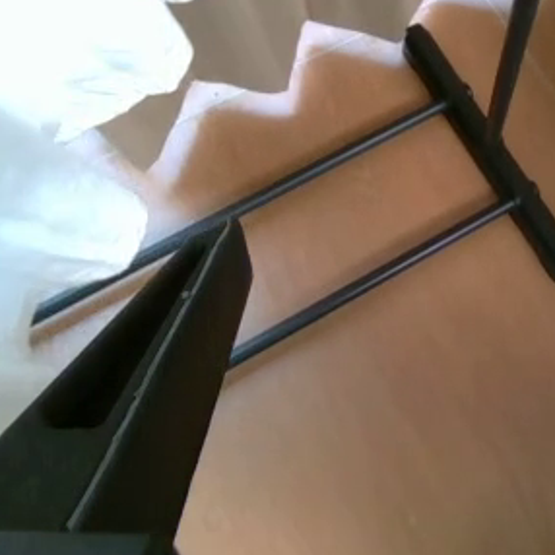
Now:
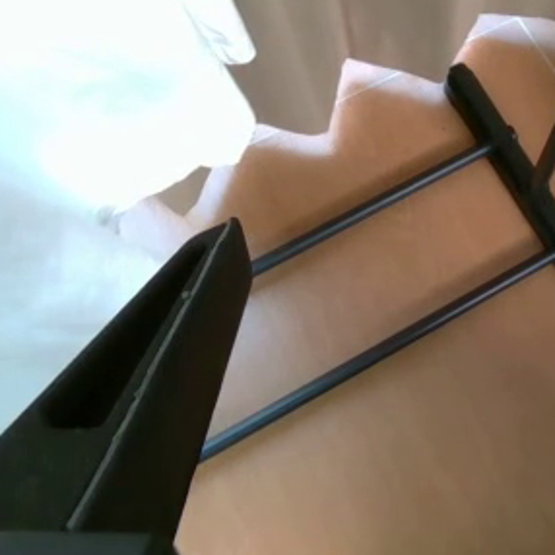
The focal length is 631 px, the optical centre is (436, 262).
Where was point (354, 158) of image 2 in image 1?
[314, 117]
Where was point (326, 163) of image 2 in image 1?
[287, 123]
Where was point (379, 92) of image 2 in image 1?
[339, 54]
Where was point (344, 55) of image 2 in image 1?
[303, 16]
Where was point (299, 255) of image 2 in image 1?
[259, 209]
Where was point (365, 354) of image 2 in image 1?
[322, 301]
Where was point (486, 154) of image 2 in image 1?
[442, 110]
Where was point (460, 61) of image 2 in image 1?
[417, 22]
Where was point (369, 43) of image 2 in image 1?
[326, 3]
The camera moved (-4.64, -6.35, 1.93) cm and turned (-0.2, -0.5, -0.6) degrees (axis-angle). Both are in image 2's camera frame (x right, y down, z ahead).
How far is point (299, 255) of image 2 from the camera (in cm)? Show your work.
Same point in image 1: (259, 209)
Lens distortion: small
With the camera's turn undone = (259, 209) rotated by (0.2, 0.5, 0.6) degrees = (265, 205)
Shift in y = 205 - 255 = -50 px
Pixels from centre = 205 - 262 = -57 px
Depth = (focal length * move down - pixels from centre * move ahead) / shift = (631 * (-6.35) - (-57) * 1.93) / (-50) = (-4006.85 - (-110.01)) / (-50) = -3896.84 / (-50) = 77.9 cm
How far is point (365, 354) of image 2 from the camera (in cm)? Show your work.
Same point in image 1: (322, 301)
Lens distortion: small
With the camera's turn undone = (322, 301) rotated by (0.2, 0.5, 0.6) degrees = (327, 298)
Shift in y = 298 - 354 = -56 px
Pixels from centre = 298 - 262 = 36 px
Depth = (focal length * move down - pixels from centre * move ahead) / shift = (631 * (-6.35) - 36 * 1.93) / (-56) = (-4006.85 - 69.48) / (-56) = -4076.33 / (-56) = 72.8 cm
